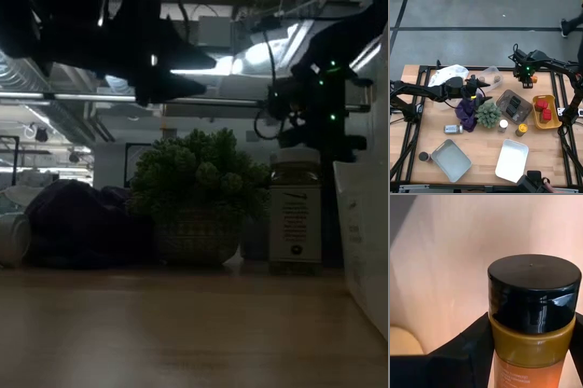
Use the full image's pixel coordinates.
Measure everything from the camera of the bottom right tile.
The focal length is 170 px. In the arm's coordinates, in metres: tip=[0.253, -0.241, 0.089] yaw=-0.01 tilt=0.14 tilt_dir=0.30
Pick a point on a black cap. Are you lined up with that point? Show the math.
Black cap: at (534, 291)
Going straight down, the gripper lands at: (527, 321)
Offset right in the image ≈ -0.005 m (as if seen from straight overhead; perspective puts the point's pixel right of the landing spot)
Offset up in the image ≈ 0.030 m
Image right, in the arm's axes = (cos(yaw), sin(yaw)) = (cos(-0.01), sin(-0.01)) = (1.000, -0.010)
Image up, in the arm's axes = (-sin(yaw), cos(yaw)) = (0.010, 1.000)
Move = offset right × image right + offset up × image up = -0.005 × (1.000, -0.010) + 0.030 × (0.010, 1.000) = (-0.005, 0.030) m
Goal = tip + move = (0.253, -0.241) + (-0.005, 0.030) = (0.248, -0.211) m
Length of the move = √((-0.005)² + 0.030²) = 0.030 m
Lined up (within 0.02 m)? 0.030 ≥ 0.02, so no
